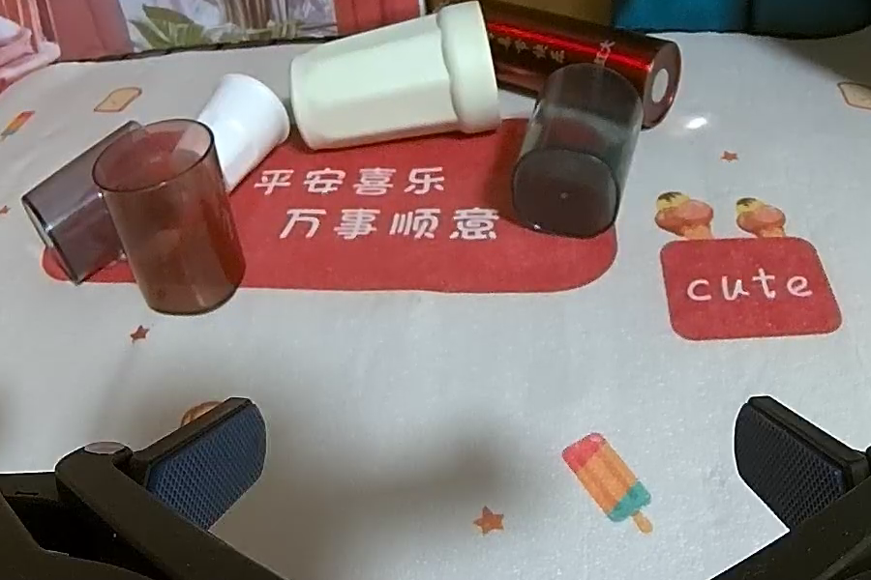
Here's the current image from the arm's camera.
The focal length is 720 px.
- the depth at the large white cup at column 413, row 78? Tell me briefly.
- Roughly 44.9cm from the viewpoint.
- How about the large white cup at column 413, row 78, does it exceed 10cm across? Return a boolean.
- False
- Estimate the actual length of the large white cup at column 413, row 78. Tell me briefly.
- Around 13.2cm long.
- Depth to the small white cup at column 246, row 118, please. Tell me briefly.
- 44.8cm from the camera.
